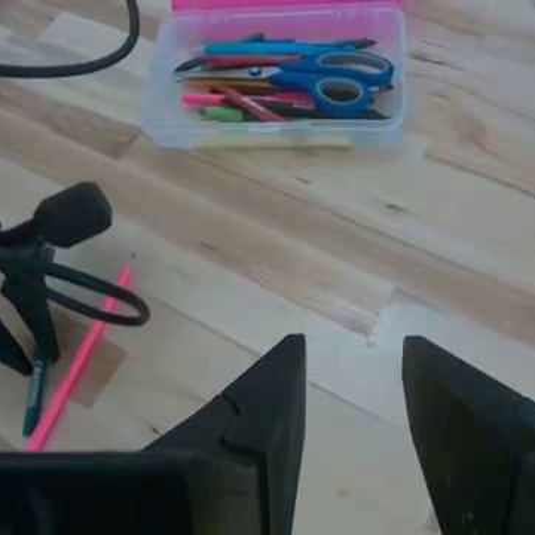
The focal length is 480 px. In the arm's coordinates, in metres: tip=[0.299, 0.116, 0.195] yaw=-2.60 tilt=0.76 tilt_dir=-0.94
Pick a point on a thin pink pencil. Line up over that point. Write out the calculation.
Thin pink pencil: at (48, 421)
Going straight down, the gripper lands at: (353, 428)
Offset right in the picture ≈ -0.209 m
Offset up in the picture ≈ 0.006 m
Picture right, in the arm's axes = (cos(yaw), sin(yaw)) = (cos(-2.60), sin(-2.60)) = (-0.857, -0.516)
Picture up, in the arm's axes = (-sin(yaw), cos(yaw)) = (0.516, -0.857)
Move = offset right × picture right + offset up × picture up = -0.209 × (-0.857, -0.516) + 0.006 × (0.516, -0.857) = (0.182, 0.103) m
Target = tip + move = (0.299, 0.116) + (0.182, 0.103) = (0.481, 0.219) m
Length of the move = √(0.182² + 0.103²) = 0.209 m
Already lined up (within 0.02 m)? 0.209 ≥ 0.02, so no
